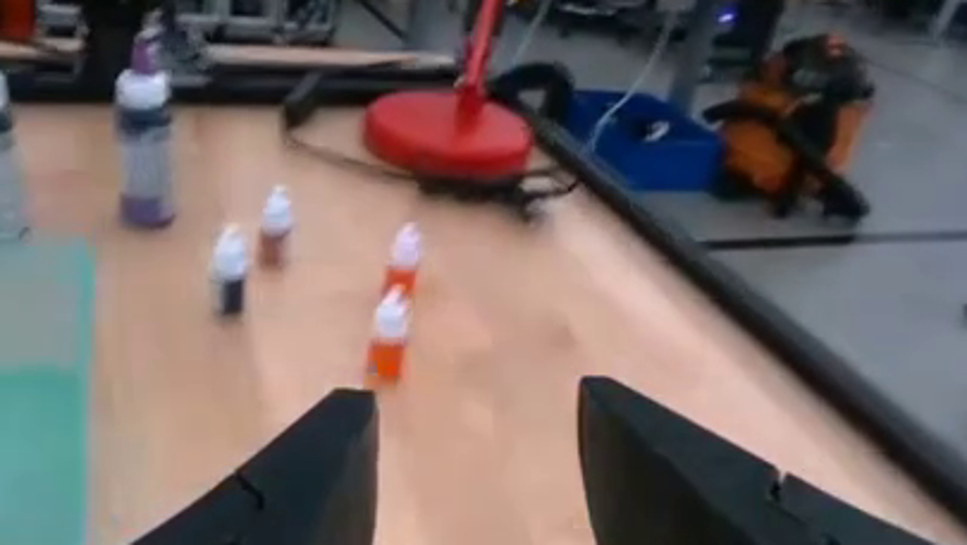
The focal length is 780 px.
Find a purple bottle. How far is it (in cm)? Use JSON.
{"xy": [144, 118], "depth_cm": 46.3}
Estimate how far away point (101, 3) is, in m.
0.62
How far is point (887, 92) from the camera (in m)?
4.19
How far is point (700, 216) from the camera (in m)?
2.56
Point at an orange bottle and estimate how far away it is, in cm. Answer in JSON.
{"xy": [392, 316], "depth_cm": 38.3}
